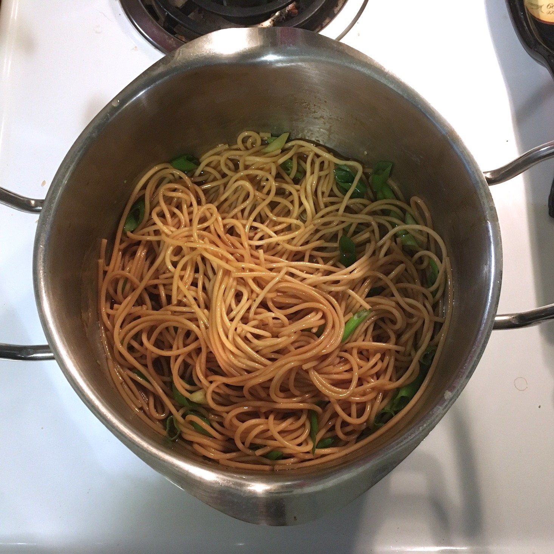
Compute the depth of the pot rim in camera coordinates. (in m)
0.322 metres
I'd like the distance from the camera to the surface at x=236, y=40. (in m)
0.319 metres
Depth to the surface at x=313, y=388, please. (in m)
0.367 metres
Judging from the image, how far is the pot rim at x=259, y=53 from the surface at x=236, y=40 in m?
0.013 metres
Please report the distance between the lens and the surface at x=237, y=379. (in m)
0.354 metres
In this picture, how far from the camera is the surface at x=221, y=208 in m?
0.397 metres
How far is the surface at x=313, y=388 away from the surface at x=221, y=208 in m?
0.127 metres
